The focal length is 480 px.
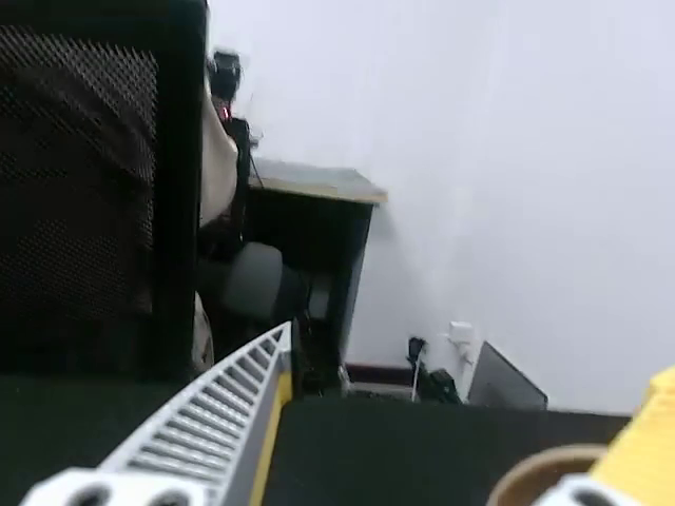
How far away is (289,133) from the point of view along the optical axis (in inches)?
62.69

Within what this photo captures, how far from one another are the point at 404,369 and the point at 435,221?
51.8 cm

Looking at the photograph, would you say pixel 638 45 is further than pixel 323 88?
No

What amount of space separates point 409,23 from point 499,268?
0.777 metres

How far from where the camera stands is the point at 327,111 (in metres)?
1.550

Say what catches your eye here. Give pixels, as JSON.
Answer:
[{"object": "paper cup", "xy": [533, 463]}]

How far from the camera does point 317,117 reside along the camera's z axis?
61.48 inches

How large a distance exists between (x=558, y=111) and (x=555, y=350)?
1.729ft

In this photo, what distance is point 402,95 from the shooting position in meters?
1.484

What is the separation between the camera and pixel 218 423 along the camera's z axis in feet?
0.304

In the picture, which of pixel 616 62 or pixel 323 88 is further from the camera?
pixel 323 88

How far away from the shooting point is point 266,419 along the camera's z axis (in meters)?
0.104

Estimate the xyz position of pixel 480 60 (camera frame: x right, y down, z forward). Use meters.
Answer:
(0.457, -0.551, 1.424)

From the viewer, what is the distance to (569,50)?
1.066 meters

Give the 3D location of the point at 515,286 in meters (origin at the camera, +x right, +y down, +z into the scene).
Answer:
(0.459, 0.095, 1.166)

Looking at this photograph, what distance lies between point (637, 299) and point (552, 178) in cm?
34.5

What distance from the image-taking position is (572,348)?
3.169 ft

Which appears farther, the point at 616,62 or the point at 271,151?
the point at 271,151
